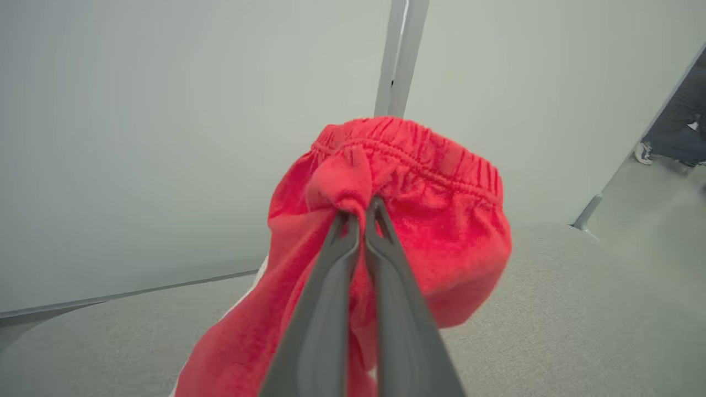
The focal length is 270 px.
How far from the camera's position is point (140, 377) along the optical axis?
0.288 metres

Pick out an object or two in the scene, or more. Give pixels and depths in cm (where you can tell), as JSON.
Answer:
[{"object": "vertical post", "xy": [400, 55], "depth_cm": 50.5}, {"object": "waistband", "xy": [408, 149]}]

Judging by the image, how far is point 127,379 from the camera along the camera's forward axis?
28.4 cm

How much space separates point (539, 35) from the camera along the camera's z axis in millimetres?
559

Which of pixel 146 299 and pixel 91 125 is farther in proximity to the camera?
pixel 91 125

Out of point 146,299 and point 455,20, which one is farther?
point 455,20

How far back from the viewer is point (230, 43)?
44.7 centimetres

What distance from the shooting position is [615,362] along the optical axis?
1.256 feet

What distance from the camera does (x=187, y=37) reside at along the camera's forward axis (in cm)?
42.4

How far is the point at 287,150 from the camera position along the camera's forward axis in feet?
1.944

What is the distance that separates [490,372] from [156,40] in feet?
2.263

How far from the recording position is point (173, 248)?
64.3 centimetres

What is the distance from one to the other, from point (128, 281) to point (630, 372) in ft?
3.289

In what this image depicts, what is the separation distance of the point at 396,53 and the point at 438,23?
87mm

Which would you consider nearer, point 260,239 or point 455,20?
point 455,20

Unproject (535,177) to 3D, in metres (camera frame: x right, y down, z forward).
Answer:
(0.602, -0.037, 0.880)

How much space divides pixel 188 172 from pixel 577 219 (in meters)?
1.379

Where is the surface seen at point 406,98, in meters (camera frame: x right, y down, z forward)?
(0.112, -0.191, 0.570)
